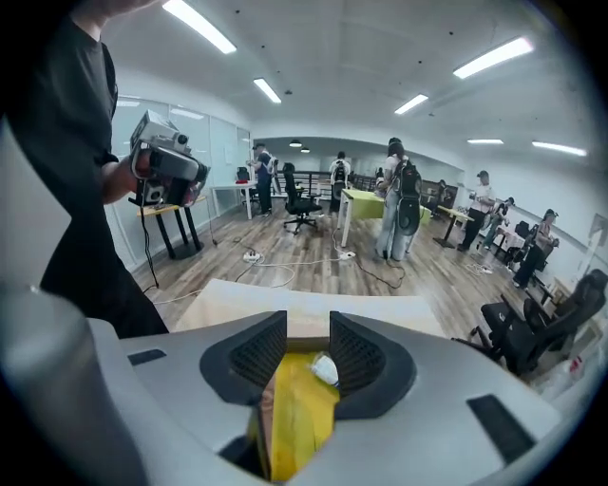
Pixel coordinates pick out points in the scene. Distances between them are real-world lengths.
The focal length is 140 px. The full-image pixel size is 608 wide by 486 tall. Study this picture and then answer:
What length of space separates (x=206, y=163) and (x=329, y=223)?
2987 millimetres

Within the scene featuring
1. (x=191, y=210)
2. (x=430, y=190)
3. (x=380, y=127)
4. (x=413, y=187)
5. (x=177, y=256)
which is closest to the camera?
(x=413, y=187)

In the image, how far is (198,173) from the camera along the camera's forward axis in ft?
0.514

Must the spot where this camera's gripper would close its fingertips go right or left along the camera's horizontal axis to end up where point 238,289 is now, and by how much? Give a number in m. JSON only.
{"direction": "left", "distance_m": 0.164}

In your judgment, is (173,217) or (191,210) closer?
(173,217)

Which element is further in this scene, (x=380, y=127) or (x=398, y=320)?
(x=380, y=127)

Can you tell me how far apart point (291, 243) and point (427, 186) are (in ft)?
19.225

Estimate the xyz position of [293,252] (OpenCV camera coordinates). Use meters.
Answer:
(-0.163, 0.133, 1.951)

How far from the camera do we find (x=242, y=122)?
11.020 feet

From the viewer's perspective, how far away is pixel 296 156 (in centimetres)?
504.7

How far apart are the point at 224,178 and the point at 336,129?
11.915 feet

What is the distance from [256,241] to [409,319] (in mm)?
2141

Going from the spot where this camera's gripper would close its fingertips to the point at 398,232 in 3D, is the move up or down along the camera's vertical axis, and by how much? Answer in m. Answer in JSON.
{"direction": "up", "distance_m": 0.179}

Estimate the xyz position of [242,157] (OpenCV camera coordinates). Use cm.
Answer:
(-191.7, -263.2, 383.9)

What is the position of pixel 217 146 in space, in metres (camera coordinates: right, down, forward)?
(-2.066, -2.255, 2.693)

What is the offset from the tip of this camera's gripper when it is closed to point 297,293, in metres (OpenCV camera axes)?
(-0.011, 0.076, 0.241)

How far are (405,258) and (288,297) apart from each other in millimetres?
2172

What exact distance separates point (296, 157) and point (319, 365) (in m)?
6.021

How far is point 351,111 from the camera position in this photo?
3.337 meters

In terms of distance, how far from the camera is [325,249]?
6.711ft

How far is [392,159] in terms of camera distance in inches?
53.57

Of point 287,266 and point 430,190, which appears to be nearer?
point 287,266

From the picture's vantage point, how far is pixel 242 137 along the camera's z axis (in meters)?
3.600

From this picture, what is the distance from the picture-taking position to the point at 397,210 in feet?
4.811

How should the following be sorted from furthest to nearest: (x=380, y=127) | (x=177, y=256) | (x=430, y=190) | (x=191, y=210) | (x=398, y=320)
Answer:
1. (x=430, y=190)
2. (x=380, y=127)
3. (x=191, y=210)
4. (x=177, y=256)
5. (x=398, y=320)

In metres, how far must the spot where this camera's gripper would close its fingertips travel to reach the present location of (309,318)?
0.208

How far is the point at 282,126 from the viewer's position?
12.752 feet
